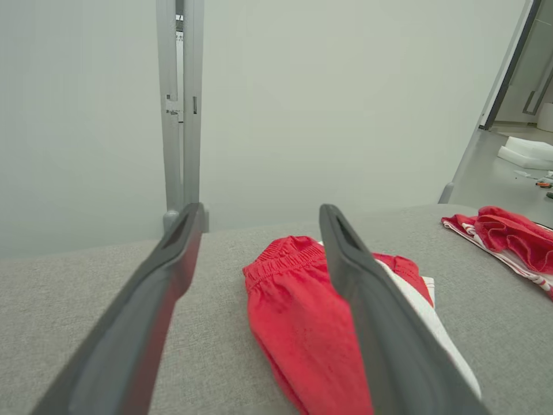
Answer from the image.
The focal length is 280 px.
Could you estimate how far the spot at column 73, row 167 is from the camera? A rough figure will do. Roughly 20 in.
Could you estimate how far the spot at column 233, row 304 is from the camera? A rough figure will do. Roughly 11 in.
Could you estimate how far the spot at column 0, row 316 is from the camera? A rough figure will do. Roughly 9 in.
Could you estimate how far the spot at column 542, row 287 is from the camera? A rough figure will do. Roughly 15 in.
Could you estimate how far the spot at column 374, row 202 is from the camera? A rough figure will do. Roughly 38 in.
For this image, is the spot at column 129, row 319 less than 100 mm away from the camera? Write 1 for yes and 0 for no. 1
